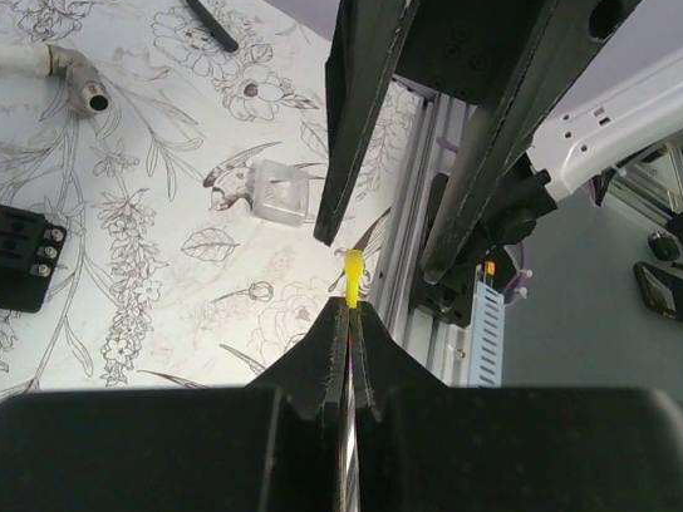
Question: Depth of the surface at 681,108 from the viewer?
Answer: About 377 millimetres.

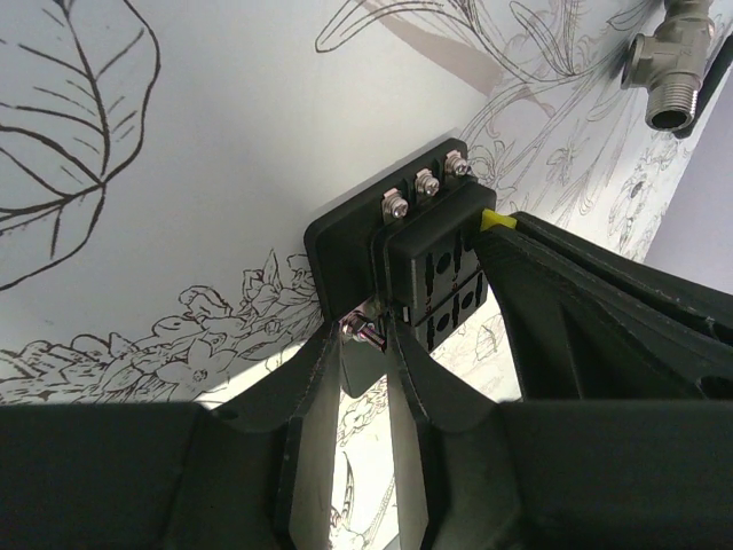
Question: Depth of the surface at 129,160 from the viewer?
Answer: About 87 millimetres.

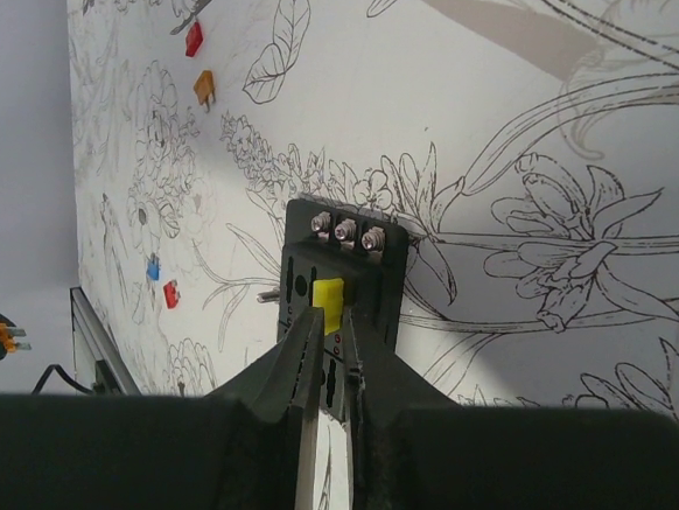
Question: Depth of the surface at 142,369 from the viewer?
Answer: About 445 millimetres.

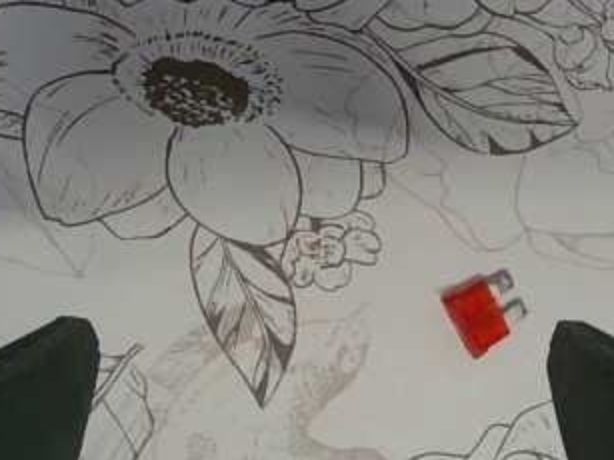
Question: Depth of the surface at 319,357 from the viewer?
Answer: About 203 millimetres.

